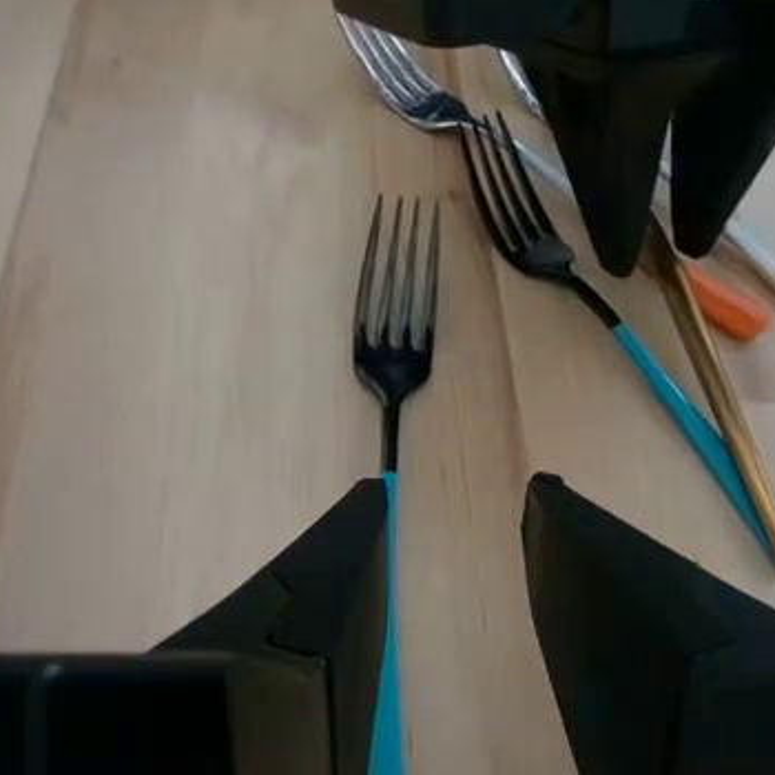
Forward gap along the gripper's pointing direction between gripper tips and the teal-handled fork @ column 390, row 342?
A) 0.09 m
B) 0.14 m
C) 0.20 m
A) 0.09 m

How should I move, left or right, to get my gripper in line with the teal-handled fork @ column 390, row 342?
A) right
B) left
B) left

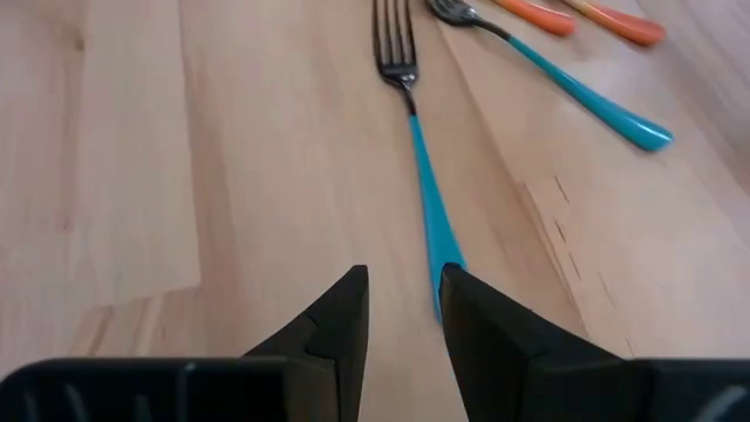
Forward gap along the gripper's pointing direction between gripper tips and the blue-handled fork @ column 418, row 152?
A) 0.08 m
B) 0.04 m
A) 0.08 m

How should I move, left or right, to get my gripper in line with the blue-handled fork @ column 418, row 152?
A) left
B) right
B) right

